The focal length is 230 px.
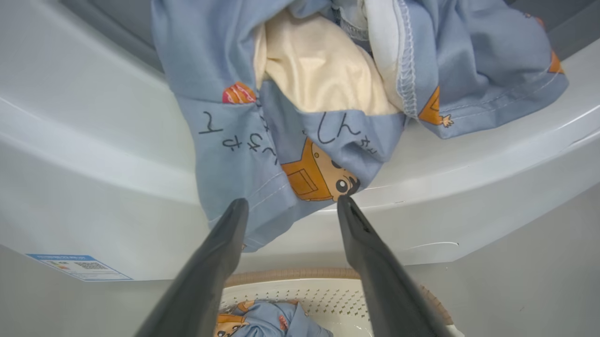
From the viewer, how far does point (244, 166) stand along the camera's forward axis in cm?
10.0

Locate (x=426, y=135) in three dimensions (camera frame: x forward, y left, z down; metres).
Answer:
(0.155, -0.086, -0.018)

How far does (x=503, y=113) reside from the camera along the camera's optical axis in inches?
4.27

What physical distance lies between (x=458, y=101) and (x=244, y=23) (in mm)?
102

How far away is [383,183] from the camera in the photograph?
0.187 meters

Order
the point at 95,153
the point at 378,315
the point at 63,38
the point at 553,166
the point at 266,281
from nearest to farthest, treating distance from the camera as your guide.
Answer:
1. the point at 378,315
2. the point at 63,38
3. the point at 95,153
4. the point at 553,166
5. the point at 266,281

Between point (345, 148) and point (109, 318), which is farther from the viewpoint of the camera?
point (109, 318)

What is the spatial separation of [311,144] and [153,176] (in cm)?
10.2

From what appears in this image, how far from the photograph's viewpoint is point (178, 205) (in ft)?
0.510

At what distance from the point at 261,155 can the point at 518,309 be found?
1.635 ft

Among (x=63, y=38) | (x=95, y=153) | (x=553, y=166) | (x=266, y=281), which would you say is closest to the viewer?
(x=63, y=38)

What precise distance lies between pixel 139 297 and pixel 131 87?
1.058ft

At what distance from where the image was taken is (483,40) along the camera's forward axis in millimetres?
96

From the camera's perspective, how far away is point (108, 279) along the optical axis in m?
0.279

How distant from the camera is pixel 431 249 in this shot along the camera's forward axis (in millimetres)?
311

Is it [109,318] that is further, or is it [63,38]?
[109,318]

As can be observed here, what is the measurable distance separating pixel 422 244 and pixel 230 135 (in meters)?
0.291

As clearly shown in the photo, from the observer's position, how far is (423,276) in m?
0.363

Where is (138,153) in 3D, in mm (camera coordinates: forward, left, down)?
(131, 92, -5)

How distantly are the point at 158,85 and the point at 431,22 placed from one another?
0.401ft

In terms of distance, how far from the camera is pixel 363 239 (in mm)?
75

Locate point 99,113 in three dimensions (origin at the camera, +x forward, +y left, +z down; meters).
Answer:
(0.109, 0.097, -0.024)

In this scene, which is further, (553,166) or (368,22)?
(553,166)
